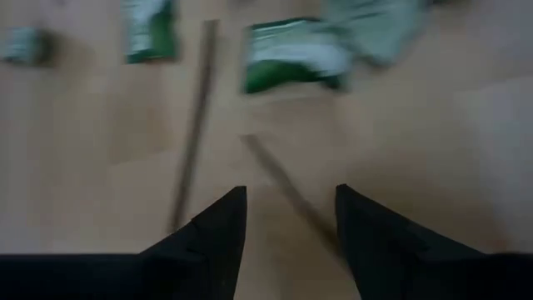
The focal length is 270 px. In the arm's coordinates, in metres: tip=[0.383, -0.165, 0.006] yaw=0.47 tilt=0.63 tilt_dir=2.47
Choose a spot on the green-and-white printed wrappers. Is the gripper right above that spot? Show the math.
Green-and-white printed wrappers: at (292, 54)
Spot straight below the gripper: (293, 199)
Gap right in the picture ≈ 0.004 m
Gap up in the picture ≈ 0.059 m
Picture right, in the arm's axes = (cos(yaw), sin(yaw)) = (cos(0.47), sin(0.47)) = (0.892, 0.453)
Picture up, in the arm's axes = (-sin(yaw), cos(yaw)) = (-0.453, 0.892)
Move = gap right · picture right + gap up · picture up = 0.004 · (0.892, 0.453) + 0.059 · (-0.453, 0.892) = (-0.023, 0.054) m
Goal = tip + move = (0.383, -0.165) + (-0.023, 0.054) = (0.360, -0.111) m
Length of the move = √((-0.023)² + 0.054²) = 0.059 m
Lined up (within 0.02 m)? 0.059 ≥ 0.02, so no
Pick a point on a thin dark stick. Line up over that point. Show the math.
Thin dark stick: at (193, 125)
Spot straight below the gripper: (293, 199)
Gap right in the picture ≈ -0.049 m
Gap up in the picture ≈ 0.037 m
Picture right, in the arm's axes = (cos(yaw), sin(yaw)) = (cos(0.47), sin(0.47)) = (0.892, 0.453)
Picture up, in the arm's axes = (-sin(yaw), cos(yaw)) = (-0.453, 0.892)
Move = gap right · picture right + gap up · picture up = -0.049 · (0.892, 0.453) + 0.037 · (-0.453, 0.892) = (-0.060, 0.011) m
Goal = tip + move = (0.383, -0.165) + (-0.060, 0.011) = (0.323, -0.154) m
Length of the move = √((-0.060)² + 0.011²) = 0.061 m
Already lined up (within 0.02 m)? 0.061 ≥ 0.02, so no
